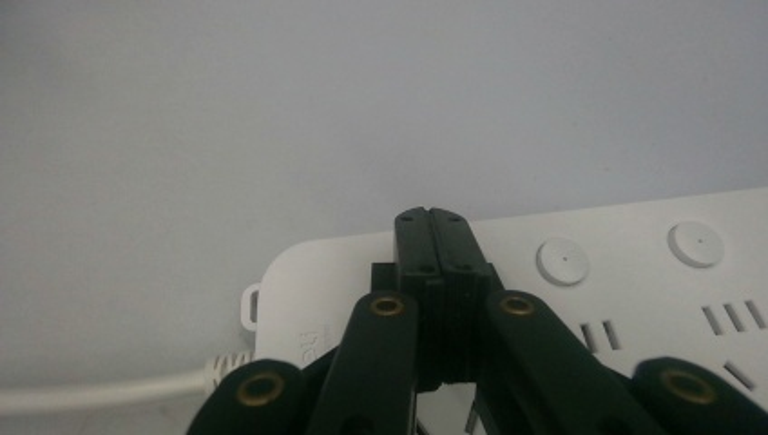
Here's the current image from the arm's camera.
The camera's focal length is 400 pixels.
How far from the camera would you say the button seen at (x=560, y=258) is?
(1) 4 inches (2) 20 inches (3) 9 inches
1
